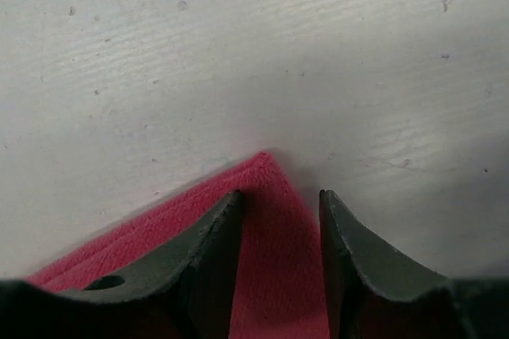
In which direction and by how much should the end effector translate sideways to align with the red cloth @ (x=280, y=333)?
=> left by 2 mm
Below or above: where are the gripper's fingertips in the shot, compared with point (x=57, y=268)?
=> above
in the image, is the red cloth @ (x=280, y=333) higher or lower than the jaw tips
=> lower
